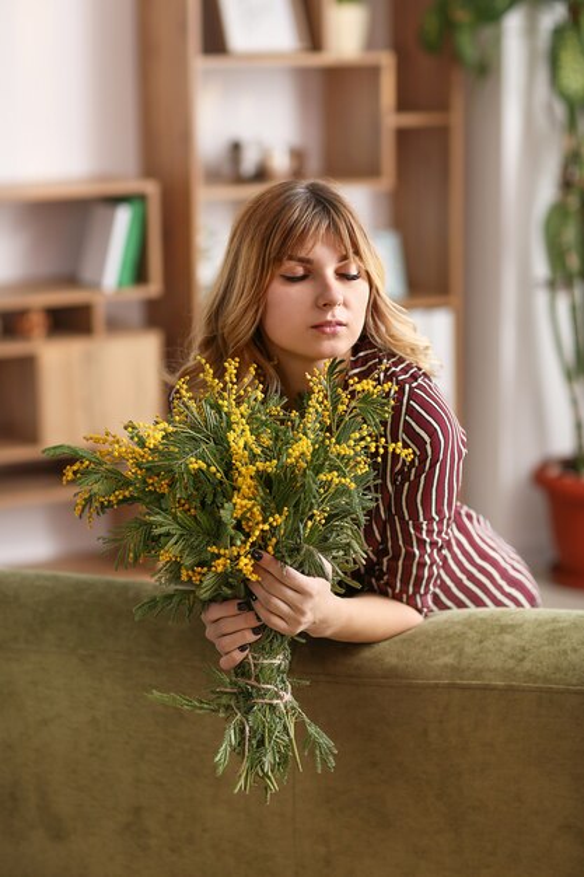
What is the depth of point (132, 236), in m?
4.34
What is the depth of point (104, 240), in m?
4.31
